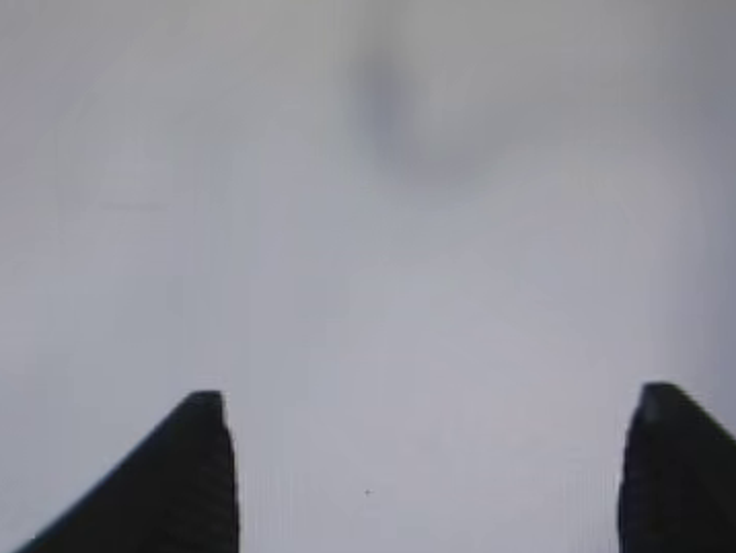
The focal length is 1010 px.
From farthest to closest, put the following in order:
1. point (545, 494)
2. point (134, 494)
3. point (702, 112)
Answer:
1. point (545, 494)
2. point (702, 112)
3. point (134, 494)

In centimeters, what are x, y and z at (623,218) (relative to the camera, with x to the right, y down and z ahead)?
(7.8, -1.7, 30.2)

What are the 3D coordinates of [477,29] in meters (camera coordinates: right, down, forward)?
(0.033, -0.075, 0.300)

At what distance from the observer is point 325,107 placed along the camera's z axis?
31.4 centimetres

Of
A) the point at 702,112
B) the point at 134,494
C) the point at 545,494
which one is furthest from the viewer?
the point at 545,494

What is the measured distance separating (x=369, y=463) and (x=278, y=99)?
0.399ft

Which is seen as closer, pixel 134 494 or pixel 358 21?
pixel 134 494

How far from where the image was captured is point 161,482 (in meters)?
0.097

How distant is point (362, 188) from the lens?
1.041ft

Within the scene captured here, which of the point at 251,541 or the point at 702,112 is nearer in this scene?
the point at 702,112

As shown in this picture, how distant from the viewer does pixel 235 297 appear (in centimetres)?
33.4

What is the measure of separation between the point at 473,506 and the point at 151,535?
0.829ft

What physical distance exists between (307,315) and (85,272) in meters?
0.076

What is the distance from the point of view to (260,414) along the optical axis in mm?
341

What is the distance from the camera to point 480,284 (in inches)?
12.43

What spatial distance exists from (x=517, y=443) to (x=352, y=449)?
0.054 metres

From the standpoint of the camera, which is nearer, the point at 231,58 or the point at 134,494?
the point at 134,494

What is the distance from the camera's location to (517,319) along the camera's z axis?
1.036 ft

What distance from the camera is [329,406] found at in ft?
1.098

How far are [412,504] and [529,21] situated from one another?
6.28 inches

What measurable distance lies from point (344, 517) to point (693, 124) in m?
0.169

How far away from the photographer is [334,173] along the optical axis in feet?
1.044

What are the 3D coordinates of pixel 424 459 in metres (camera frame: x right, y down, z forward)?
(0.019, 0.059, 0.332)
